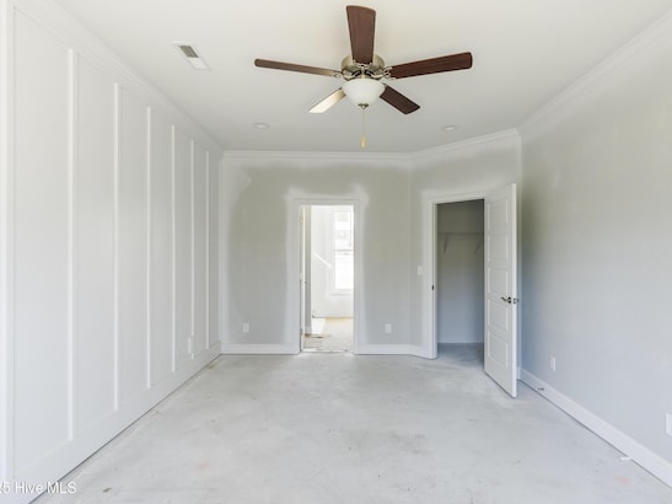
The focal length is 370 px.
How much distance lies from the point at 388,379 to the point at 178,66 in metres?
3.38

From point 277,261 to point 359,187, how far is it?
4.82 ft

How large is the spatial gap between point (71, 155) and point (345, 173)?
3.14 m

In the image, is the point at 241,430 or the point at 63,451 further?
the point at 241,430

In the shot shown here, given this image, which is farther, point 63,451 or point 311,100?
point 311,100

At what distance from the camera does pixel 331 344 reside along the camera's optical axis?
542cm

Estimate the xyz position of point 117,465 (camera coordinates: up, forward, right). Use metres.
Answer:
(-1.34, 2.41, -1.36)

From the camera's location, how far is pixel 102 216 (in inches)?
101

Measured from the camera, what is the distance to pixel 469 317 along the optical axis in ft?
17.3

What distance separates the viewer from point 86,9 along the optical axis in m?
2.11

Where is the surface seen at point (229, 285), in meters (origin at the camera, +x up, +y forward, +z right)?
(-0.45, 4.94, -1.39)

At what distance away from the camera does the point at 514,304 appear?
130 inches

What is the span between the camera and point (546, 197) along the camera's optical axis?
3.29 metres

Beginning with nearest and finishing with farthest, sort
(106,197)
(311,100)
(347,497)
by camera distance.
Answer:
(347,497)
(106,197)
(311,100)

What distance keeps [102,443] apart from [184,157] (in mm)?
2544

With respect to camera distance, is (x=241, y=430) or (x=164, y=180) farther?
(x=164, y=180)

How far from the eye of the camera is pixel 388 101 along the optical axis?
2.42 m

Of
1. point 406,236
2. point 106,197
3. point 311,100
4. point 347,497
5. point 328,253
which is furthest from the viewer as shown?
point 328,253

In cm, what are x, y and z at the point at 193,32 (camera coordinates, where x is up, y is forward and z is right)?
(131, 224, -84)

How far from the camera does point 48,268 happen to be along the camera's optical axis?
6.98ft

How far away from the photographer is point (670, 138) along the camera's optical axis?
198 centimetres

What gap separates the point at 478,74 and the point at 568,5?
2.55ft

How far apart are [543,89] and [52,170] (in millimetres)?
3424
